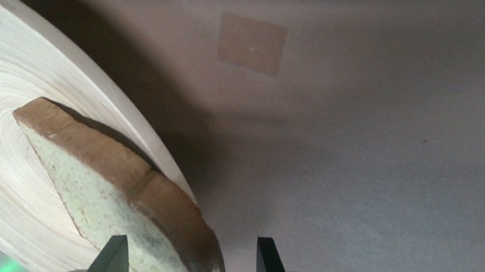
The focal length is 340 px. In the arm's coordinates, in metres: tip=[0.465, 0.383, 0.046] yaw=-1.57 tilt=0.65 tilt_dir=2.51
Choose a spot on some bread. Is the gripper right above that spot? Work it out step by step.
Bread: at (113, 193)
Spot straight below the gripper: (194, 253)
Error right in the picture ≈ -0.038 m
Error up in the picture ≈ 0.032 m
Picture right, in the arm's axes = (cos(yaw), sin(yaw)) = (cos(-1.57), sin(-1.57)) = (0.001, -1.000)
Picture up, in the arm's axes = (-sin(yaw), cos(yaw)) = (1.000, 0.001)
Move = error right × picture right + error up × picture up = -0.038 × (0.001, -1.000) + 0.032 × (1.000, 0.001) = (0.032, 0.038) m
New position = tip + move = (0.465, 0.383) + (0.032, 0.038) = (0.497, 0.421) m
Distance to move = √(0.032² + 0.038²) = 0.050 m
Lined up (within 0.02 m)? 0.050 ≥ 0.02, so no
